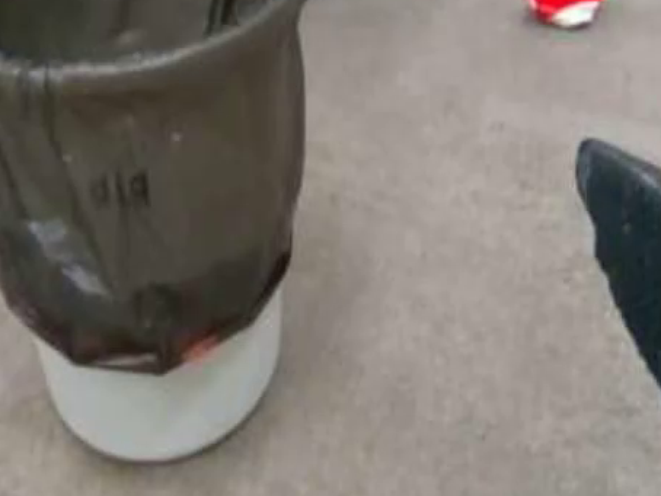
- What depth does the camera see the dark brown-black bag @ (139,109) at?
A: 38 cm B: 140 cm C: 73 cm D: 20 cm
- A
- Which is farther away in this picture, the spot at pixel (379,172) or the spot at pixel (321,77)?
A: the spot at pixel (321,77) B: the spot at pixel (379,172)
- A
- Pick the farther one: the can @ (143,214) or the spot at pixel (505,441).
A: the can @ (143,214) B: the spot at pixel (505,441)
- B
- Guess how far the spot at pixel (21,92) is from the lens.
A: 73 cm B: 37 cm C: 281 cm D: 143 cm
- B
